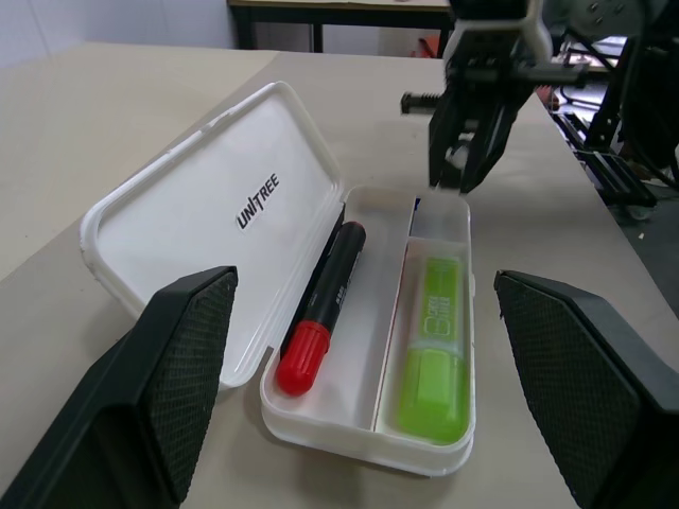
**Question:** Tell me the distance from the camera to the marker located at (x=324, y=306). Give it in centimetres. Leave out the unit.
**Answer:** 20.4

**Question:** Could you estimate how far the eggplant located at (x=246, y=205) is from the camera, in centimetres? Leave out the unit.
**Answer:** not visible

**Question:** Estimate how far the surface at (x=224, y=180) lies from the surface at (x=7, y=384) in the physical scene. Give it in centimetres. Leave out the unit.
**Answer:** 13.5

